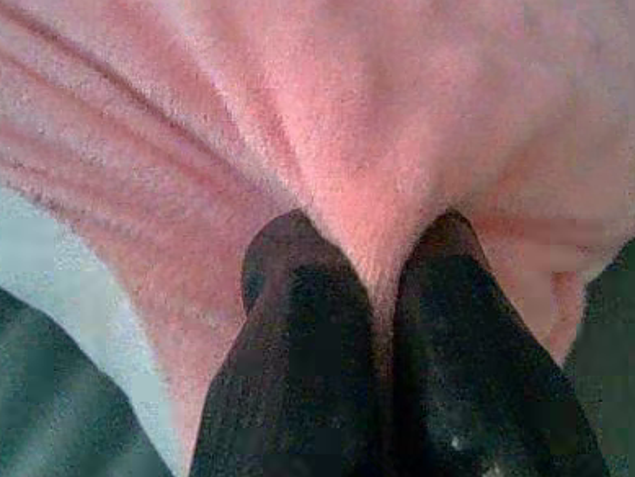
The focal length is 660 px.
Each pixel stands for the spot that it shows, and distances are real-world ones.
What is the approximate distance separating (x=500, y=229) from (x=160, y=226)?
55mm

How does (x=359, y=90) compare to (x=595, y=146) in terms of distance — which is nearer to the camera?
(x=359, y=90)

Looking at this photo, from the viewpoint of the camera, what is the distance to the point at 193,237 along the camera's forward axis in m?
0.105

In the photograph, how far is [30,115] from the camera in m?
0.116

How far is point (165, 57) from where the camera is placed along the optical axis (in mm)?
106

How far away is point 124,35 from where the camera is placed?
0.361ft

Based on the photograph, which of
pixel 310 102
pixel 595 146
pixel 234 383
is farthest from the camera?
pixel 595 146

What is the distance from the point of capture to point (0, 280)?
15.6 centimetres

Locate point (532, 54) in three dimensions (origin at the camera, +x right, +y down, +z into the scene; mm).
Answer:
(39, -34, 118)

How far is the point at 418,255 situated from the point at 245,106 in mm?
38

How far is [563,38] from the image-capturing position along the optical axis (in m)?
0.129

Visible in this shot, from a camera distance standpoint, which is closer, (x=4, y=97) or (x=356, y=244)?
(x=356, y=244)

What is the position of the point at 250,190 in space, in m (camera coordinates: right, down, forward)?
(-0.010, -0.007, 0.099)

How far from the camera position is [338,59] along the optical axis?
0.097 meters

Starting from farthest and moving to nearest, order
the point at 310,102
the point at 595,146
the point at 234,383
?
the point at 595,146
the point at 310,102
the point at 234,383

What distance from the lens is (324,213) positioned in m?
0.078

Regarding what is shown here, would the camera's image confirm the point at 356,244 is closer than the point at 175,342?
Yes

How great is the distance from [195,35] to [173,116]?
1.4 cm

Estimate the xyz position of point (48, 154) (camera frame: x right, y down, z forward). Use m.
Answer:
(-0.049, -0.015, 0.117)

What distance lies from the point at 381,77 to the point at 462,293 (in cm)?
4.0

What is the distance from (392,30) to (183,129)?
0.124 ft

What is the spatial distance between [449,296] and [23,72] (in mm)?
91

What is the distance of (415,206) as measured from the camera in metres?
0.077
